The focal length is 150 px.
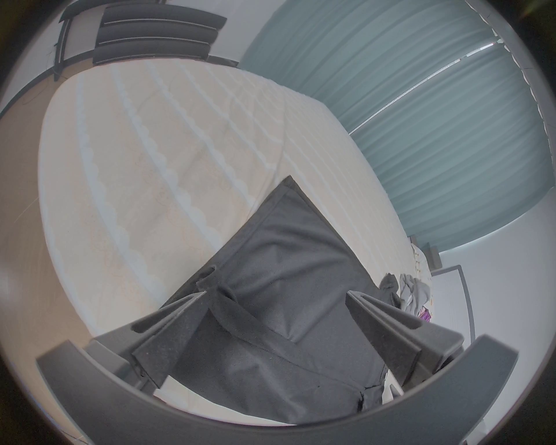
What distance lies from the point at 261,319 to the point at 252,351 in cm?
3.6

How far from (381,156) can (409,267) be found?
1.00m

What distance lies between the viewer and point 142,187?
0.405 feet

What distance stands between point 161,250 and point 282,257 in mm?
140

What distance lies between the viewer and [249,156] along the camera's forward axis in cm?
23.4

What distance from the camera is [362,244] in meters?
0.37

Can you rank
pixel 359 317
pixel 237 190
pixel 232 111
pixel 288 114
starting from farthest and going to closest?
pixel 288 114 > pixel 232 111 > pixel 237 190 > pixel 359 317

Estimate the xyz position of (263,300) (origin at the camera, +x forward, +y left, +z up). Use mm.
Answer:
(156, 16, -87)

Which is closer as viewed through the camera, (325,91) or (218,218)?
(218,218)

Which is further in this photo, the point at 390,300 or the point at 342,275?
the point at 390,300

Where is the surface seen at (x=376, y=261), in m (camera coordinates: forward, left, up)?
(0.402, -0.303, -0.120)

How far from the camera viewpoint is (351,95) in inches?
39.99

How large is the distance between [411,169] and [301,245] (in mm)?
1562

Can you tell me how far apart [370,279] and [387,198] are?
3.231 ft

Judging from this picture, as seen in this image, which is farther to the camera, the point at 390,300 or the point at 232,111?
the point at 390,300

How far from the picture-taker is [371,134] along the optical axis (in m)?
1.11

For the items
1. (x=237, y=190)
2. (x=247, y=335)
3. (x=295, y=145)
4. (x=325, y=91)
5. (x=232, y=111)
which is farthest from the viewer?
(x=325, y=91)

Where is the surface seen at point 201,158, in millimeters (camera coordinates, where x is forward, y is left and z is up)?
(179, 102, 86)

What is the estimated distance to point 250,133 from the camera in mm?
258

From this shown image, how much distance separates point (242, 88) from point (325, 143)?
0.33 metres

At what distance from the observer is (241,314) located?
13.6 cm

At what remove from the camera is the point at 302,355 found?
15.5 centimetres

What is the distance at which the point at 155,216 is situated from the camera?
12.6 centimetres
